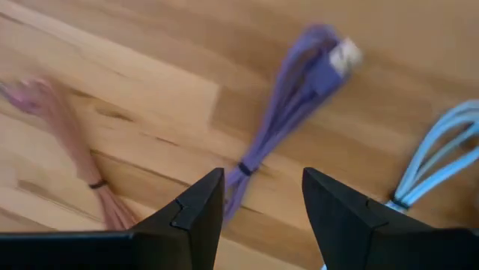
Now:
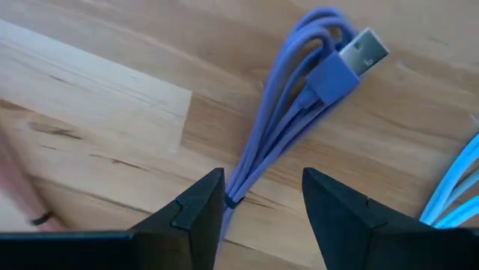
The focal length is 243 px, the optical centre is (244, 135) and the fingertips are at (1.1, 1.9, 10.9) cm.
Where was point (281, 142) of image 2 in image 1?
[286, 125]
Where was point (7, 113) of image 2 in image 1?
[77, 99]
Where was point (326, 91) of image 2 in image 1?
[320, 86]
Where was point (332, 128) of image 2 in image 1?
[326, 114]
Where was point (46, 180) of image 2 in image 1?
[103, 153]
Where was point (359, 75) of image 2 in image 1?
[343, 74]
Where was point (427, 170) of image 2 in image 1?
[400, 150]
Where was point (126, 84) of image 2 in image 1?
[170, 78]
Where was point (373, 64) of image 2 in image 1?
[353, 66]
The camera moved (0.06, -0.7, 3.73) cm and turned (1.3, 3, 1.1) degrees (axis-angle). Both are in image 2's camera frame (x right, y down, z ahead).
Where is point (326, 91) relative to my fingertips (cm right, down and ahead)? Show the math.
In image 1: (320, 86)
Lens distortion: small
Corrected for the turn = (320, 86) rotated by (-1.3, -3, -1.1) degrees = (305, 91)
Shift in x = 305 − 326 = -21 px
Pixels from centre = 305 − 244 = 61 px
Depth = (focal length × move right − pixels from centre × move ahead) ÷ shift = (243 × 0.06 − 61 × 3.73) ÷ (-21) = (14.58 − 227.53) ÷ (-21) = -212.95 ÷ (-21) = 10.1 cm
Right of the camera = (x − centre x) × depth ÷ focal length = (326 − 244) × 10.1 ÷ 243 = 3.4 cm
Down from the camera = (y − centre y) × depth ÷ focal length = (91 − 135) × 10.1 ÷ 243 = -1.8 cm
Offset = (right, down, depth) − fingertips = (3.4, -1.8, 10.1) − (1.1, 1.9, 10.9) = (2.3, -3.7, -0.8) cm
If I closed now, would that point be between the fingertips? no
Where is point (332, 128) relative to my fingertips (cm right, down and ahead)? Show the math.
In image 1: (326, 114)
Lens distortion: small
Corrected for the turn = (326, 114) rotated by (-1.3, -3, -1.1) degrees = (312, 118)
Shift in x = 312 − 332 = -20 px
Pixels from centre = 312 − 244 = 68 px
Depth = (focal length × move right − pixels from centre × move ahead) ÷ shift = (243 × 0.06 − 68 × 3.73) ÷ (-20) = (14.58 − 253.64) ÷ (-20) = -239.06 ÷ (-20) = 12.0 cm
Right of the camera = (x − centre x) × depth ÷ focal length = (332 − 244) × 12.0 ÷ 243 = 4.3 cm
Down from the camera = (y − centre y) × depth ÷ focal length = (128 − 135) × 12.0 ÷ 243 = -0.3 cm
Offset = (right, down, depth) − fingertips = (4.3, -0.3, 12.0) − (1.1, 1.9, 10.9) = (3.2, -2.2, 1.1) cm
If I closed now, would that point be between the fingertips? no
